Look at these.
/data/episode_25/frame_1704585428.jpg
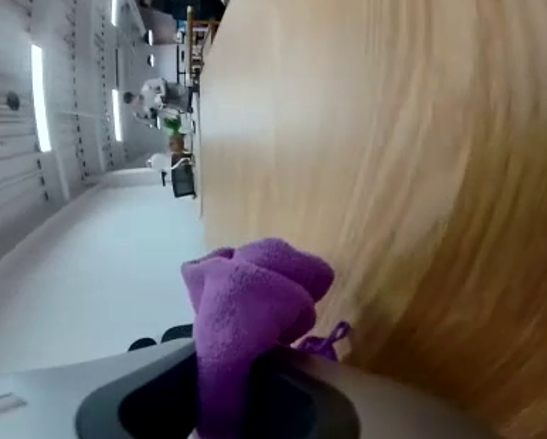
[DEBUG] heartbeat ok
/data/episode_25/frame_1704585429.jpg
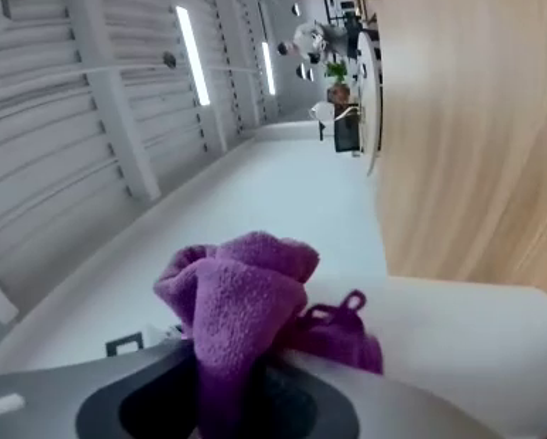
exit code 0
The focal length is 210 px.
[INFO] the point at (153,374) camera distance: 5.3 cm
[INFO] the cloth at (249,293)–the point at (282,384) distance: 3.5 cm
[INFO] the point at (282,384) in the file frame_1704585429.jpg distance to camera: 6.2 cm
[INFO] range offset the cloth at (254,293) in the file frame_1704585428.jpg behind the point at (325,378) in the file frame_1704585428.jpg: 2.1 cm
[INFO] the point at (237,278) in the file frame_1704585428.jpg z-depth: 8.5 cm
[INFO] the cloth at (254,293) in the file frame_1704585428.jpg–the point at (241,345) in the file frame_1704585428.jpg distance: 2.2 cm
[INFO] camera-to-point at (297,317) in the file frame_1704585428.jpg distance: 9.2 cm
